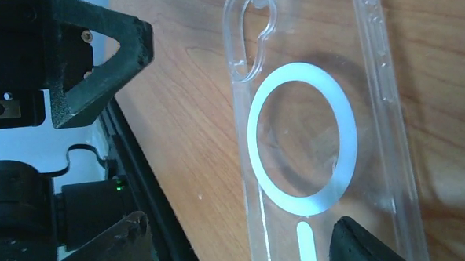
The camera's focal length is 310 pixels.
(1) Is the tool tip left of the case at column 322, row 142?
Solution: yes
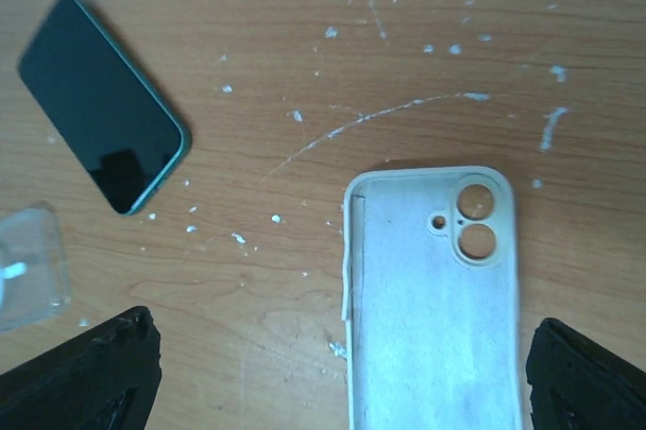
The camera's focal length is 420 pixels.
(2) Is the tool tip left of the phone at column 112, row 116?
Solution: no
